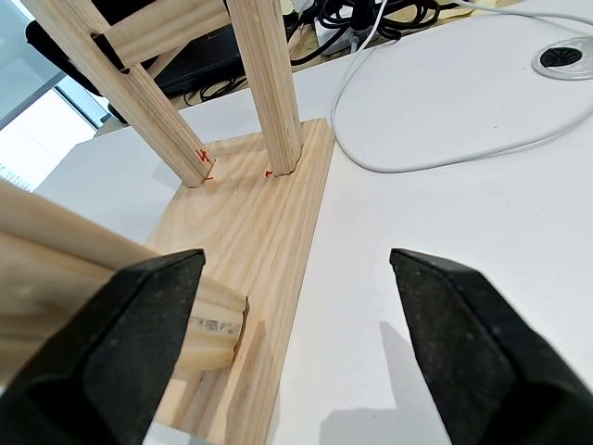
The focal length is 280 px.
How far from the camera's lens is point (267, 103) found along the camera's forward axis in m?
0.190

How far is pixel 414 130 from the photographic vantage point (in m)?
0.232

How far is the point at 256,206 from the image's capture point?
21.5 centimetres

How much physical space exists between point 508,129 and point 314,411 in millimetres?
223

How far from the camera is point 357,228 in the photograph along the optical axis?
0.197m

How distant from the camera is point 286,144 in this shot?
8.22 inches

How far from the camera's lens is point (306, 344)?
162 mm

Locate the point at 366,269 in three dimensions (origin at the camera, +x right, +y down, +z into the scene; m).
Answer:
(0.044, 0.018, 0.175)

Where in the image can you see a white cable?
(396,171)

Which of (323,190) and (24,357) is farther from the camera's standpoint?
(323,190)

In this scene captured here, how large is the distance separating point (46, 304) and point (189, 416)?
0.098 metres

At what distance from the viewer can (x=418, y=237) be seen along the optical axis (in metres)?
0.175

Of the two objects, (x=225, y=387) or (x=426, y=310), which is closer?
(x=426, y=310)

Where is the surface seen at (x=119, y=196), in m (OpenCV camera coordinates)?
(-0.227, -0.057, 0.364)

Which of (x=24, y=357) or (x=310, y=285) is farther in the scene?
(x=310, y=285)

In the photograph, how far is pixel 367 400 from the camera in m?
0.136

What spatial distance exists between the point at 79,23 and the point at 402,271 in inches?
9.35
